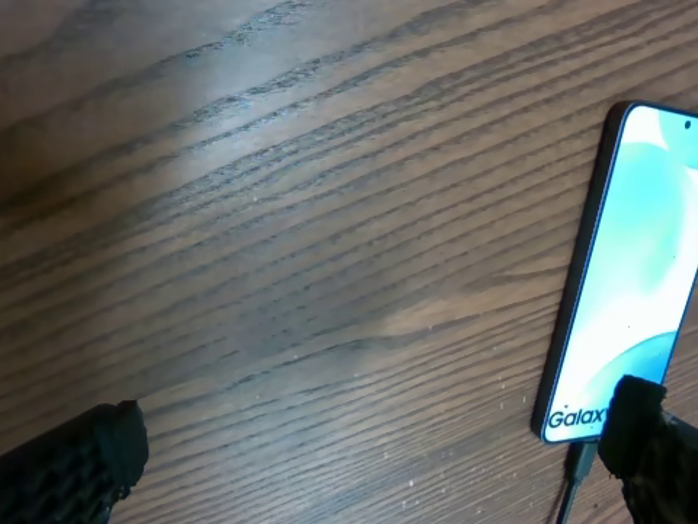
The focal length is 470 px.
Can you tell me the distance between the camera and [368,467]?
0.644ft

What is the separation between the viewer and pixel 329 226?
16.1 centimetres

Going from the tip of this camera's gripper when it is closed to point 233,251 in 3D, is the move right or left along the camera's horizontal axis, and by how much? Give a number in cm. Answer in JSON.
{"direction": "left", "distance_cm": 3.8}

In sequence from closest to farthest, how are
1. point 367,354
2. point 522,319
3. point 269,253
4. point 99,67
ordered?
point 99,67 < point 269,253 < point 367,354 < point 522,319

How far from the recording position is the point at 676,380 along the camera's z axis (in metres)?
0.258

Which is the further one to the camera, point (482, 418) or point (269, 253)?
point (482, 418)

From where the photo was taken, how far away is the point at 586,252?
7.80 inches

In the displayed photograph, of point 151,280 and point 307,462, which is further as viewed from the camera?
point 307,462

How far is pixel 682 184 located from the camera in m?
0.204

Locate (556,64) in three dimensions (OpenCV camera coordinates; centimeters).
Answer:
(7.8, -7.4, 17.5)

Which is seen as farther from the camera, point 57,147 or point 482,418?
point 482,418

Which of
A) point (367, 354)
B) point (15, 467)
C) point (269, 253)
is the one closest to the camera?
point (15, 467)

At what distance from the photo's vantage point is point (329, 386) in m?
0.178

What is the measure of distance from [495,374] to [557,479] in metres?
0.086

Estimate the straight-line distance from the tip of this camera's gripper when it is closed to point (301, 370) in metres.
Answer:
0.080

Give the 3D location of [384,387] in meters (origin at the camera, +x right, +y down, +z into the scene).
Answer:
(0.014, 0.050, 0.188)

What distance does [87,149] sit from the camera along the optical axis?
130 millimetres

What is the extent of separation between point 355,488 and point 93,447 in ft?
0.473

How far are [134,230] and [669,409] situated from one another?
0.291 meters

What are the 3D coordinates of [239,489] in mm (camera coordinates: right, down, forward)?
(-41, 86, 177)

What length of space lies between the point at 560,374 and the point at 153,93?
0.197 meters

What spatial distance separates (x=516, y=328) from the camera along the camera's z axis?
0.670 feet

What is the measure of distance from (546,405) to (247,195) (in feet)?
0.544

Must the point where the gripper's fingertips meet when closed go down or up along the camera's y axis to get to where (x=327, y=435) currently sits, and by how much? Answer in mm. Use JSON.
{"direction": "down", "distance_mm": 34}

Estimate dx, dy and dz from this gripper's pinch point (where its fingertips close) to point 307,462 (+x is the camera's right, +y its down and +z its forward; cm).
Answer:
(-1.7, 4.4, 8.9)

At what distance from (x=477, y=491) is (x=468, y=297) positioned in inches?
4.03

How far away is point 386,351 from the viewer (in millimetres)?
183
